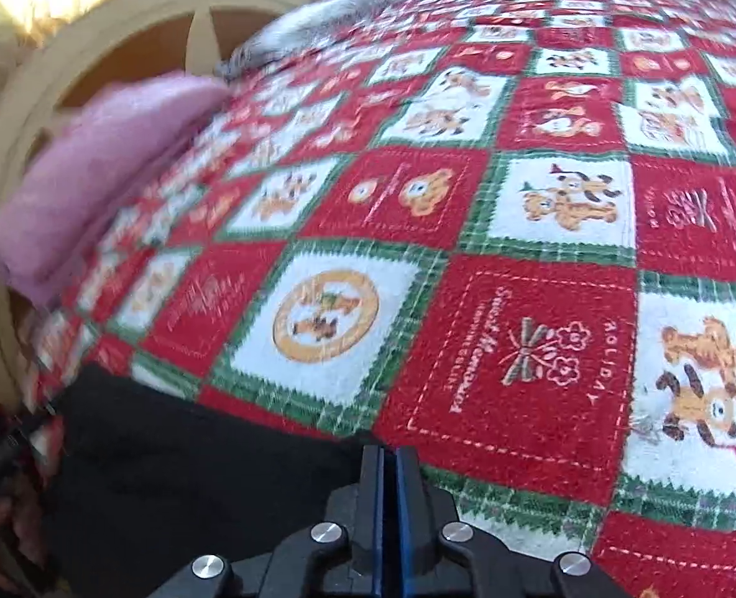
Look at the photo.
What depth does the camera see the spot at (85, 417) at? 18.6 centimeters
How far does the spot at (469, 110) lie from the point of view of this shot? 26.4 centimeters
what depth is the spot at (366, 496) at 8.4 centimeters
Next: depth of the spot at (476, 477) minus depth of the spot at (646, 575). 4.4 centimeters
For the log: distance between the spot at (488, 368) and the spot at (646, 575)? 9.1 centimeters
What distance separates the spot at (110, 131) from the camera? 53.6 centimeters
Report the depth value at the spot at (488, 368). 13.0 centimeters
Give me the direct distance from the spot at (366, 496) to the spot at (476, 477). 4.3 centimeters
